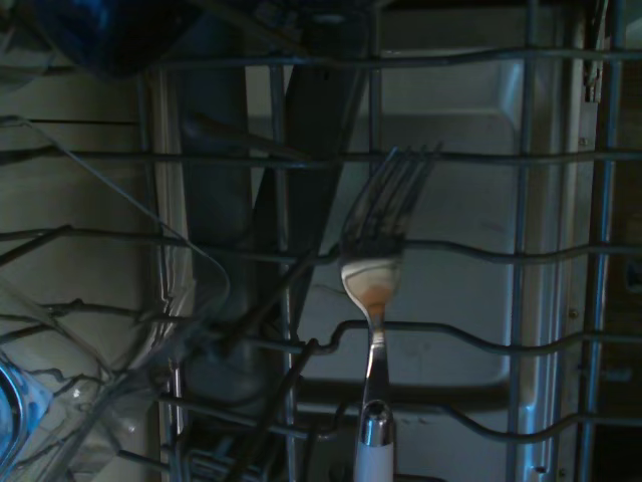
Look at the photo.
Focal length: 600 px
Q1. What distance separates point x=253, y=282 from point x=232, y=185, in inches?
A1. 1.4 inches

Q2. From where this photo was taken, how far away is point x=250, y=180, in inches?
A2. 8.2 inches

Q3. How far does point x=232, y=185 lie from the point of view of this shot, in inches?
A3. 8.2 inches

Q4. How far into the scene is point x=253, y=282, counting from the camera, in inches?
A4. 8.5 inches

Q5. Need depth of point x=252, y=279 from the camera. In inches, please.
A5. 8.5 inches

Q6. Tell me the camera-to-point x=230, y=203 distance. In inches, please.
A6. 8.3 inches

